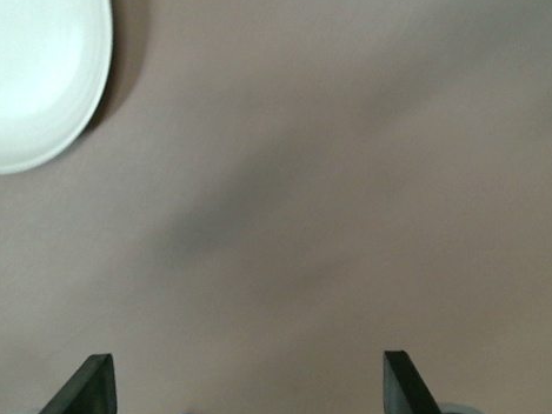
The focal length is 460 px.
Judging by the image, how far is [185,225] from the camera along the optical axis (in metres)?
0.323

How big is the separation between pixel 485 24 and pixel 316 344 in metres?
0.244

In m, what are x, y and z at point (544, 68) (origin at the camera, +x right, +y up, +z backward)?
(0.153, 0.079, -0.253)

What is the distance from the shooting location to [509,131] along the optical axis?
269mm

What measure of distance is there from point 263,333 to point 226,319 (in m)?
0.030

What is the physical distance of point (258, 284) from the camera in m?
0.333

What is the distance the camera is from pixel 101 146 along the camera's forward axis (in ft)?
1.012

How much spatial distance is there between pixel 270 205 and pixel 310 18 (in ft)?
0.396

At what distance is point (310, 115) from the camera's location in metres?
0.282

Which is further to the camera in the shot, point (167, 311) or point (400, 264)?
point (167, 311)

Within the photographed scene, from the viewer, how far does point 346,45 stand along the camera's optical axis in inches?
10.36

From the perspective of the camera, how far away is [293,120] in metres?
0.284

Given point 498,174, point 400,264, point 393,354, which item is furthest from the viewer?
point 400,264

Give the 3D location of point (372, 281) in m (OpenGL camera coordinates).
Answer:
(0.068, -0.052, -0.320)

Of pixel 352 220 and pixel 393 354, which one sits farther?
pixel 352 220

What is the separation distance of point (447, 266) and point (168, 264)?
19.7cm

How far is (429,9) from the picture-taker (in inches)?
9.85

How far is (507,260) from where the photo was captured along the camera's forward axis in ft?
0.986

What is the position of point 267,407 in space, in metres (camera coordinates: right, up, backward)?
(-0.007, -0.165, -0.378)

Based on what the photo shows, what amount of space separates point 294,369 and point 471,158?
0.206m

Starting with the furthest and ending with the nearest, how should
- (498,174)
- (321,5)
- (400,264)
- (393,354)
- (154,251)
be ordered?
(154,251) → (400,264) → (498,174) → (321,5) → (393,354)

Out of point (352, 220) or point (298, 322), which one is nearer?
point (352, 220)

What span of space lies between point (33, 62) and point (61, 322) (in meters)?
0.206
